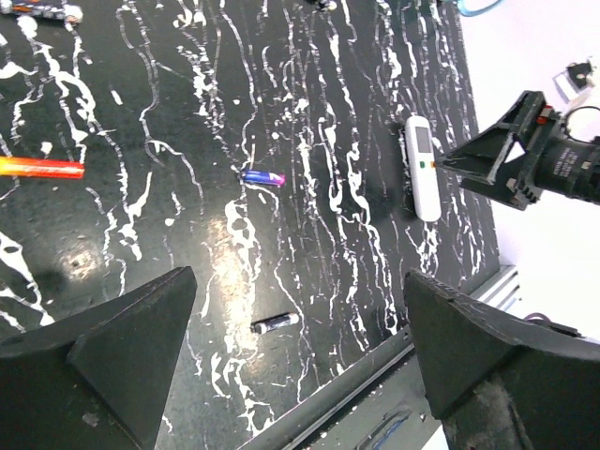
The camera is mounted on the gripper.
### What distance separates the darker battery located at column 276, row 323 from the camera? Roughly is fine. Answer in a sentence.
The darker battery located at column 276, row 323 appears at a camera distance of 33 centimeters.

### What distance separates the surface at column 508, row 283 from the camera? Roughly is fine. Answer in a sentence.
The surface at column 508, row 283 appears at a camera distance of 74 centimeters.

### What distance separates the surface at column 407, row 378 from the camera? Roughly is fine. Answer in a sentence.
The surface at column 407, row 378 appears at a camera distance of 47 centimeters.

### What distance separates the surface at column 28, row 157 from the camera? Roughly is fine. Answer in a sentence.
The surface at column 28, row 157 appears at a camera distance of 22 centimeters.

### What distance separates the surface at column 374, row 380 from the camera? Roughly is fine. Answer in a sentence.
The surface at column 374, row 380 appears at a camera distance of 43 centimeters.

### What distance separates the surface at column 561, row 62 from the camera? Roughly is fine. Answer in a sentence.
The surface at column 561, row 62 appears at a camera distance of 63 centimeters.

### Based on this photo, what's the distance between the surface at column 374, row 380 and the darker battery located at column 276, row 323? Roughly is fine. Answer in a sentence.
The direct distance between the surface at column 374, row 380 and the darker battery located at column 276, row 323 works out to 18 centimeters.

